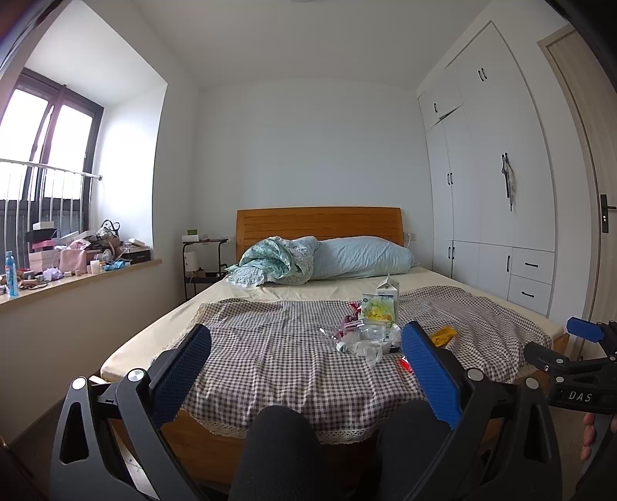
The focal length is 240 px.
what depth is the surface at <485, 157> at Roughly 1.39 meters.
Please tell me the depth of the surface at <225, 311> as seen from the camera. Roughly 0.95 meters.
More than 0.32 meters between the camera and the surface at <361, 444>? Yes.
How much distance separates the camera from the surface at <134, 91>? Roughly 1.46 meters.
